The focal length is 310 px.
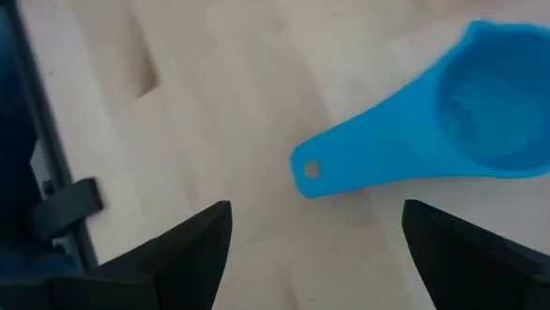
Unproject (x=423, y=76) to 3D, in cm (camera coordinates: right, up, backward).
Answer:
(6.2, 3.3, -12.3)

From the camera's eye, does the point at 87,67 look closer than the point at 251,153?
No

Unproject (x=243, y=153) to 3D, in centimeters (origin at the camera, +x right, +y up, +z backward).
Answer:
(-1.9, 0.1, -18.5)

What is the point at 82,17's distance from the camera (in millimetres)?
229

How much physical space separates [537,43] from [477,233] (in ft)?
0.31

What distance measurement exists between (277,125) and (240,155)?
0.03m

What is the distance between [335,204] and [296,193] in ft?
0.08

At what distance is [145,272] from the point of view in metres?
0.06

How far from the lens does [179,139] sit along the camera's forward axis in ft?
0.65

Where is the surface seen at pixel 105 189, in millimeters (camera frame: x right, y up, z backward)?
(-116, -24, -212)

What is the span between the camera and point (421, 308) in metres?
0.15

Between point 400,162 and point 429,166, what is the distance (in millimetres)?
11

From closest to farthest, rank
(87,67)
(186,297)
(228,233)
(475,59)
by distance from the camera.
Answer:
(186,297) → (228,233) → (475,59) → (87,67)

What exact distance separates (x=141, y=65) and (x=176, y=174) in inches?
3.14

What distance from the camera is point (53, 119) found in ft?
0.75

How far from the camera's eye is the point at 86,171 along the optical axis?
0.716ft

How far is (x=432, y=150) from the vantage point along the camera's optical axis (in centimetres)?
12.0

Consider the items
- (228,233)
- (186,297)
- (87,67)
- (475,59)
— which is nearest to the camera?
(186,297)

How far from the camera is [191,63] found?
0.20 m

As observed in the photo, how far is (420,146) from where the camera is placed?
121 millimetres

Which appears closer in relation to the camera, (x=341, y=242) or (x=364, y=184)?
(x=364, y=184)

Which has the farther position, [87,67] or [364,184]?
[87,67]

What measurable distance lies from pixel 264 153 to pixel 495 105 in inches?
4.68
